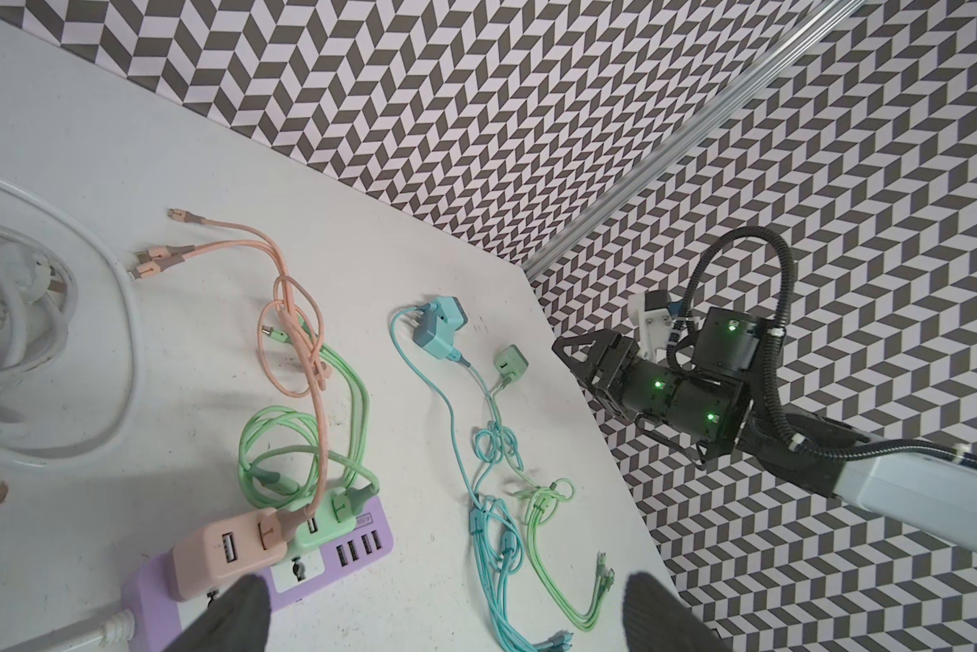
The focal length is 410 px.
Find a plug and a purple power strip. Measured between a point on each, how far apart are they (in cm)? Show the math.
Plug: pixel (227, 550), depth: about 20.0 cm
Purple power strip: pixel (364, 545), depth: about 30.4 cm
Gap across the image: about 6.3 cm
Depth gap = 30.4 - 20.0 = 10.4 cm
Total distance = sqrt(gap across the image^2 + depth gap^2) = sqrt(6.3^2 + 10.4^2) = 12.2 cm
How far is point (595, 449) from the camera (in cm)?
73.1
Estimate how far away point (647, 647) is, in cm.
8.1
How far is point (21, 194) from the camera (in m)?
0.284
